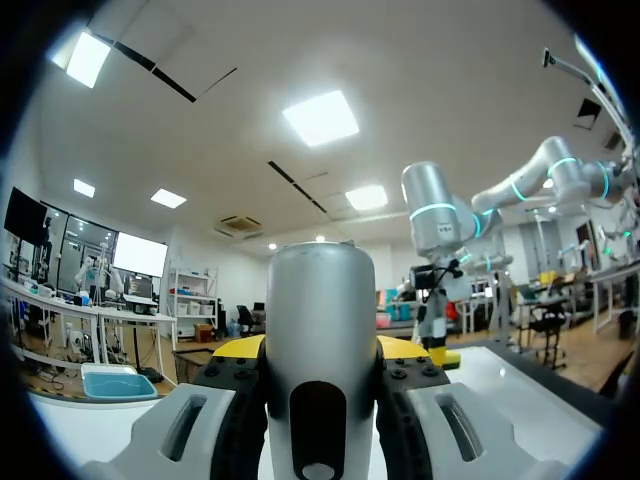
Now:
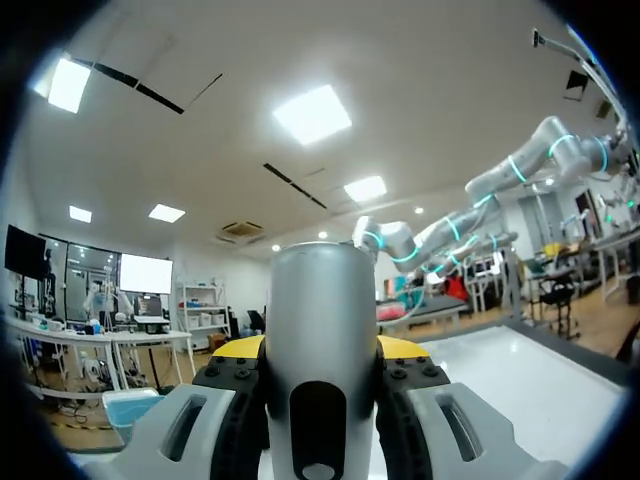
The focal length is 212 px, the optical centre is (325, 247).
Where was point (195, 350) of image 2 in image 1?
[180, 337]
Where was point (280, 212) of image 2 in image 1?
[280, 211]
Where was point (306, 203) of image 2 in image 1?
[307, 205]
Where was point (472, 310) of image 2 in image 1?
[460, 330]
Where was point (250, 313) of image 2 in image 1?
[239, 308]
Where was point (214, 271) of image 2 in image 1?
[208, 262]
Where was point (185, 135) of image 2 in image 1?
[195, 124]
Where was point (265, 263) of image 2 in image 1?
[261, 260]
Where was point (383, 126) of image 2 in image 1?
[390, 137]
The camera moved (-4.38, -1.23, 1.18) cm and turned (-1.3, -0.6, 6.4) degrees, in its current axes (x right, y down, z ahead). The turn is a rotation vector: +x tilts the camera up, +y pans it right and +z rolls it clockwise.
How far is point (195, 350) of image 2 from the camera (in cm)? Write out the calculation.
Match in image 1: (180, 337)
Lens distortion: too large to triangulate
Depth: about 343.5 cm
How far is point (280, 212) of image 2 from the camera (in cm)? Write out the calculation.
Match in image 1: (280, 211)
Lens distortion: small
With the camera's turn undone = (280, 211) rotated by (1.3, 0.6, -6.4) degrees = (278, 211)
Disparity in x = 278 - 280 = -2 px, too small to triangulate
Depth: about 384.1 cm
